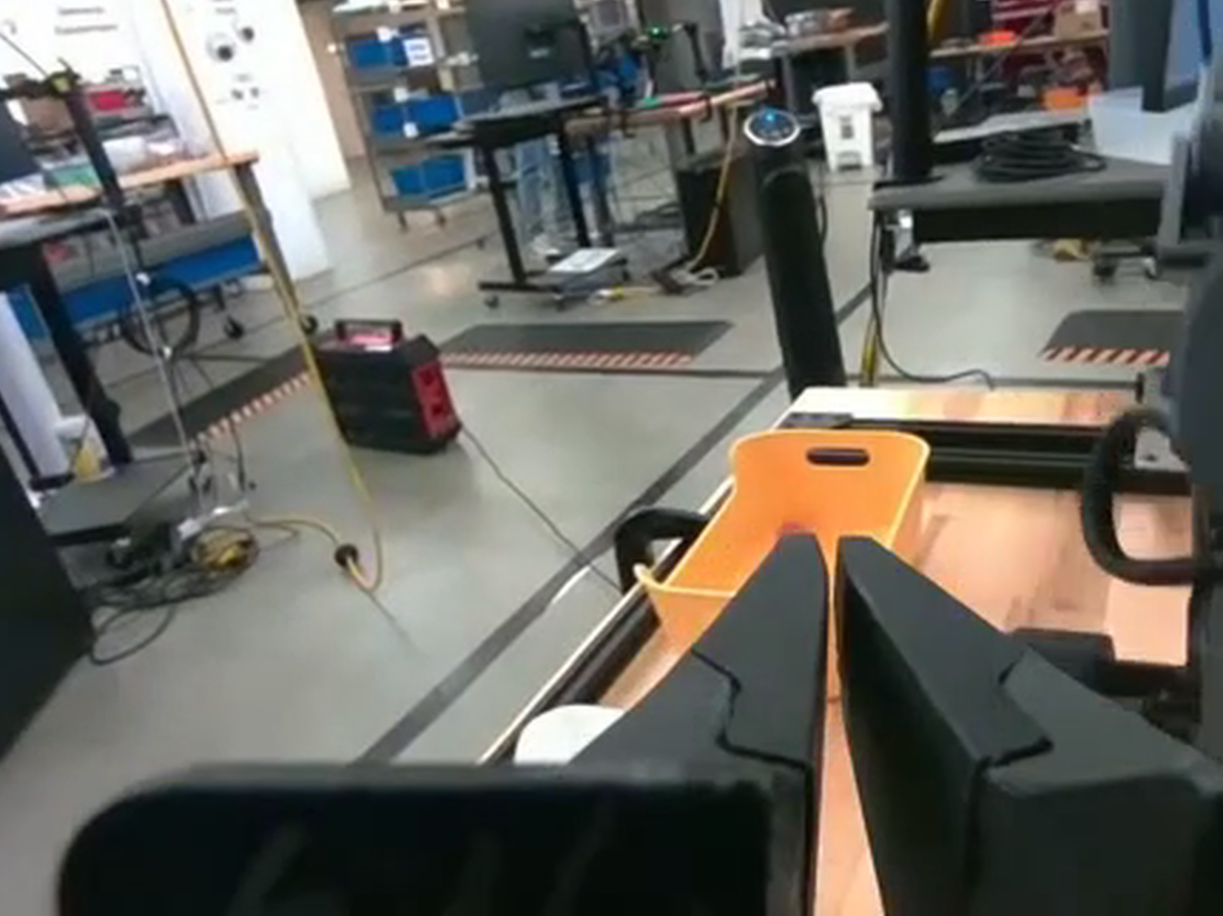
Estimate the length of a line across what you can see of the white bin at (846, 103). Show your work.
Actual span ≈ 44.7 cm
Opposite edges: (847, 86), (847, 166)
Span in the image = 166 - 86 = 80 px
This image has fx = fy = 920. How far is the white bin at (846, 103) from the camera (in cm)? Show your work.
Distance = focal length * actual span / span in the image = 920 * 44.7 / 80 = 514.0 cm
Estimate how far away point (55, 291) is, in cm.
281.2
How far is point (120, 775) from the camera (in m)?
1.86
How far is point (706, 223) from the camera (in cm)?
461.3
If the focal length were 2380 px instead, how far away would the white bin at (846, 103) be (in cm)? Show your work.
Distance = focal length * actual span / span in the image = 2380 * 44.7 / 80 = 1329.8 cm
